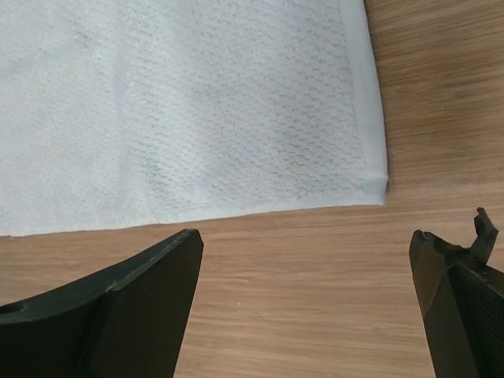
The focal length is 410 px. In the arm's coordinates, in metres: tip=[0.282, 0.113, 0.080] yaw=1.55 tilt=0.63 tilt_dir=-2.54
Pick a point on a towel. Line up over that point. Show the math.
Towel: at (168, 82)
Going straight down, the gripper lands at: (356, 182)
Gap right in the picture ~ -0.112 m
Gap up in the picture ~ 0.044 m
Picture right, in the arm's axes = (cos(yaw), sin(yaw)) = (cos(1.55), sin(1.55)) = (0.021, 1.000)
Picture up, in the arm's axes = (-sin(yaw), cos(yaw)) = (-1.000, 0.021)
Move = gap right * picture right + gap up * picture up = -0.112 * (0.021, 1.000) + 0.044 * (-1.000, 0.021) = (-0.046, -0.111) m
New position = tip + move = (0.282, 0.113) + (-0.046, -0.111) = (0.236, 0.002) m
Distance to move = sqrt((-0.046)**2 + (-0.111)**2) = 0.120 m
Lined up already (within 0.02 m)? 0.120 >= 0.02, so no
